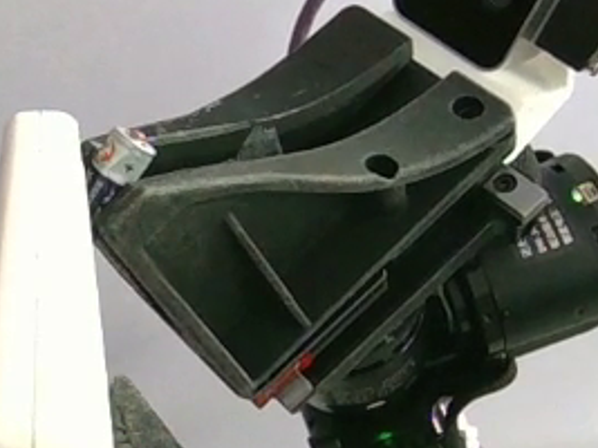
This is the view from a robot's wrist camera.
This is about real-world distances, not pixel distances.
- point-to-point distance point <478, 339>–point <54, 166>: 0.225 m
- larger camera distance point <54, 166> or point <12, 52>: point <12, 52>
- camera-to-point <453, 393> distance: 0.386 m
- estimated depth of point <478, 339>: 0.361 m
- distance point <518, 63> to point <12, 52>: 0.518 m
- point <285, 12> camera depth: 0.754 m
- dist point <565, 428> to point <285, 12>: 0.446 m
